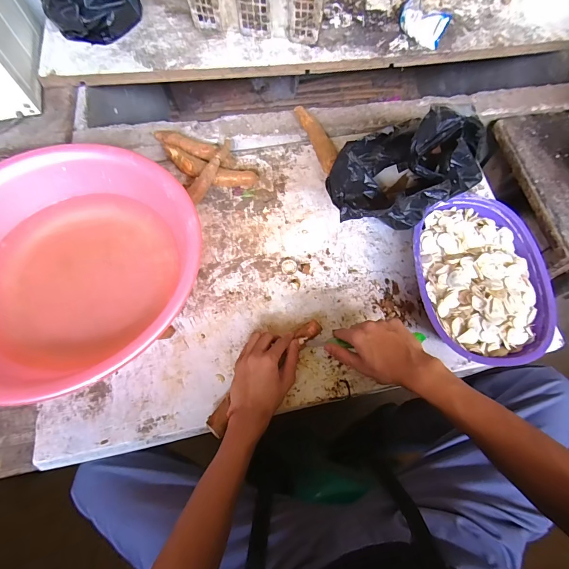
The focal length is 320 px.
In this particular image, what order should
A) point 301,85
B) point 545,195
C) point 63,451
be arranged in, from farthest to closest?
point 301,85, point 545,195, point 63,451

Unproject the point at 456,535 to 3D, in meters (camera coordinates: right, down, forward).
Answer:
(0.218, 0.319, 0.388)

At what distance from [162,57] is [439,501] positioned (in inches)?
40.01

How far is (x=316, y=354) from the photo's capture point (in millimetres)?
542

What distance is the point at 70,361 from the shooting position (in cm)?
51.2

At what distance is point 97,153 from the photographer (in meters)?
0.578

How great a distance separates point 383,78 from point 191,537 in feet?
6.563

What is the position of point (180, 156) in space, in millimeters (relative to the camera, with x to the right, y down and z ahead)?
(-210, -259, 673)

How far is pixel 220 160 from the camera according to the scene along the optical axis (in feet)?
2.182

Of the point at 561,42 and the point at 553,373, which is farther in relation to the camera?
the point at 561,42

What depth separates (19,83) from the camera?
673 millimetres

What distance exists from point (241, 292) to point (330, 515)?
0.377m

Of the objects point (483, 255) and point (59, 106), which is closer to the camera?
point (483, 255)

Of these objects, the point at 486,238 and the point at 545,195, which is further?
the point at 545,195

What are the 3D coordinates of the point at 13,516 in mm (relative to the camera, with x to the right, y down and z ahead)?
(-829, 714, 997)

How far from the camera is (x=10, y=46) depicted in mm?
682

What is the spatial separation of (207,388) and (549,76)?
4.064 ft

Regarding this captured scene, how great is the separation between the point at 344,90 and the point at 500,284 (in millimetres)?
1486

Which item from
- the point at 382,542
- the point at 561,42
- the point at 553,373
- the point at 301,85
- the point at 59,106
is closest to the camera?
the point at 382,542

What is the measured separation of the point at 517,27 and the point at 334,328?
0.964m

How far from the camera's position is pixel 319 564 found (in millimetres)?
378

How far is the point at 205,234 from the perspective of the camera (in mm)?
642

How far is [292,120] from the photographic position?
74.5 centimetres
